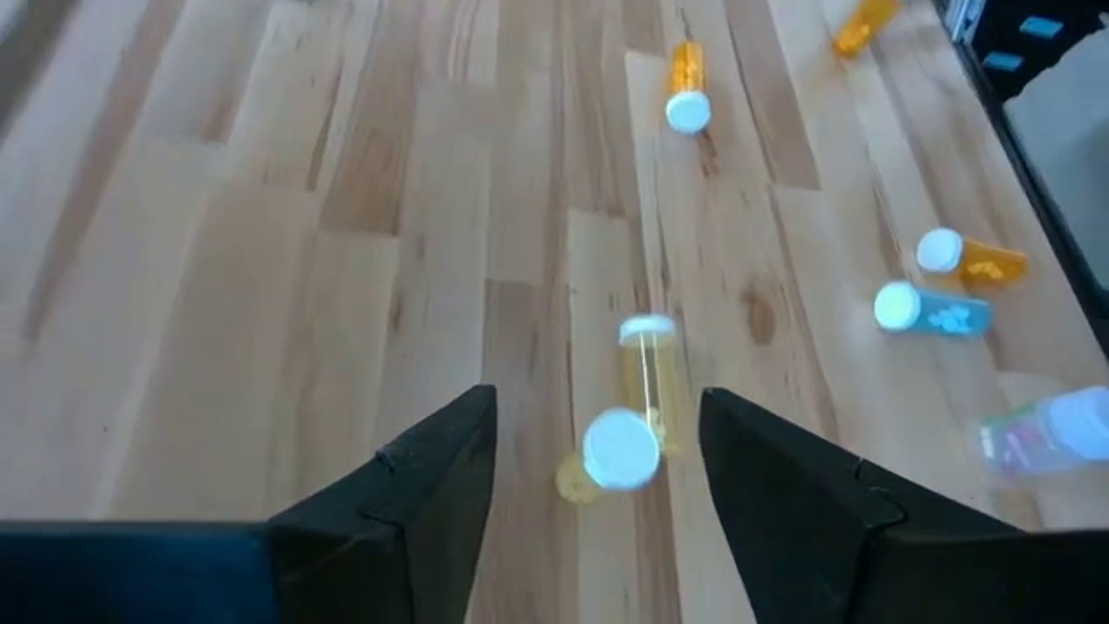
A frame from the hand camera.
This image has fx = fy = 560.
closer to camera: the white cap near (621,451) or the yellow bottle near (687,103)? the white cap
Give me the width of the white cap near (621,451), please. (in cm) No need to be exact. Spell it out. three centimetres
